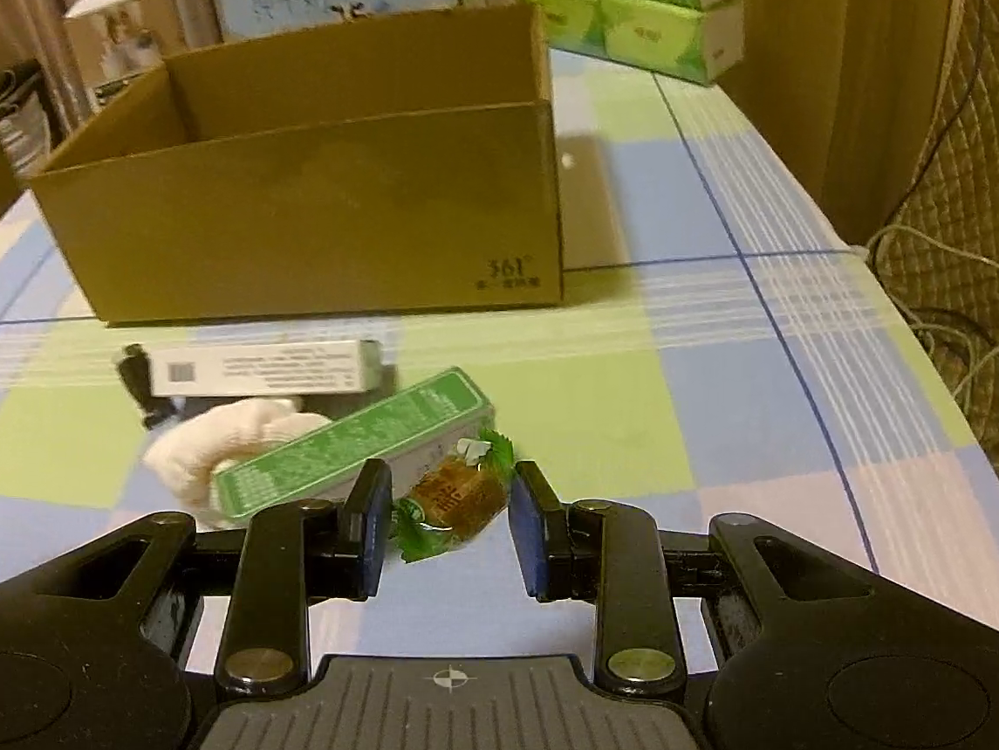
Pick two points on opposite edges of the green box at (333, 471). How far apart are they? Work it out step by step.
Actual span ~ 11.2 cm
Opposite edges: (232, 518), (489, 401)
Span in the image = sqrt((489 - 232)**2 + (518 - 401)**2) = 282 px
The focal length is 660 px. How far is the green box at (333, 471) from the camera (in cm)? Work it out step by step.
Distance from the camera = focal length * actual span / span in the image = 660 * 11.2 / 282 = 26.2 cm
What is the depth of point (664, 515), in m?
0.27
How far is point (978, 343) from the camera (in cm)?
64.6
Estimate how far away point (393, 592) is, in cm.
26.2
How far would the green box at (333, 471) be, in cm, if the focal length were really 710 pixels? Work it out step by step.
Distance from the camera = focal length * actual span / span in the image = 710 * 11.2 / 282 = 28.2 cm
